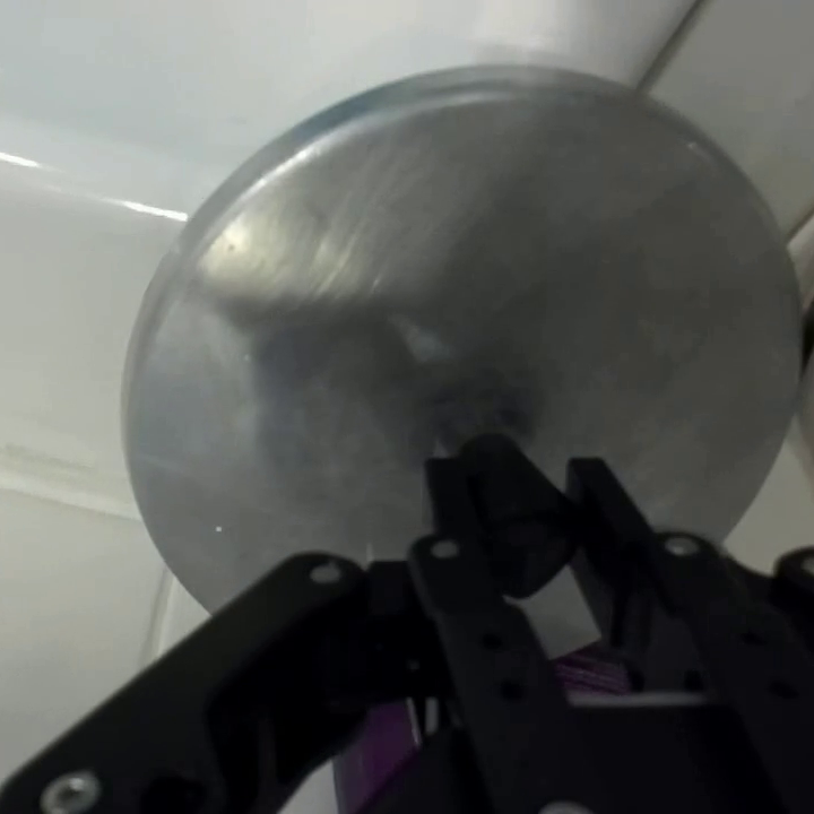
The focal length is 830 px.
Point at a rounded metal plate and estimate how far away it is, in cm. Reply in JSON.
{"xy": [484, 261], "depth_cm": 16.3}
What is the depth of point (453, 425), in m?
0.18
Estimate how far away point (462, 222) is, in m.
0.16
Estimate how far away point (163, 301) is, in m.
0.17
